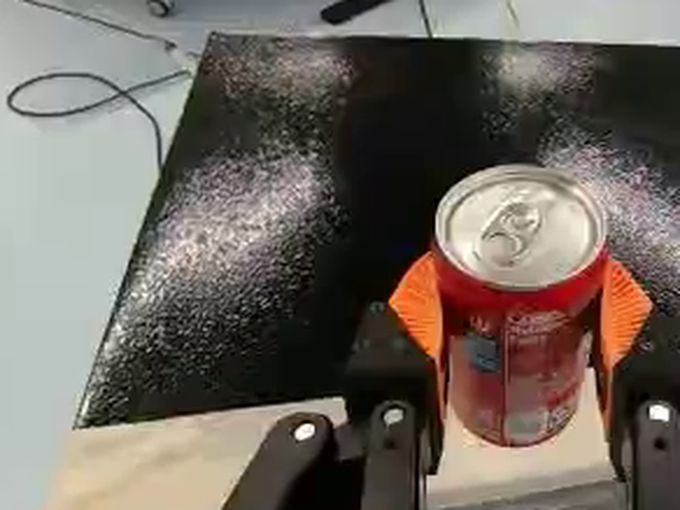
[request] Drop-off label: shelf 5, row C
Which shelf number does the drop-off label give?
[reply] The label gives shelf 5.
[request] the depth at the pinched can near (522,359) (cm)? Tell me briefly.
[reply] Around 19.3 centimetres.
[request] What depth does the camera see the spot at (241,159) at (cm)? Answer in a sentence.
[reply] That's 41.2 centimetres.
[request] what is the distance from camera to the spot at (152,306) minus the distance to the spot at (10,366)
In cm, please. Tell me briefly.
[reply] Looks like -92.2 centimetres.
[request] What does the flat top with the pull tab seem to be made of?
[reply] It seems to be made of shiny silver metal.
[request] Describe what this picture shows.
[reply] A robot gripper with orange finger pads holds a red drink can near a glossy, speckled black surface, with a pale floor and a loose cable in the background.
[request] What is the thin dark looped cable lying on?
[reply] The pale floor
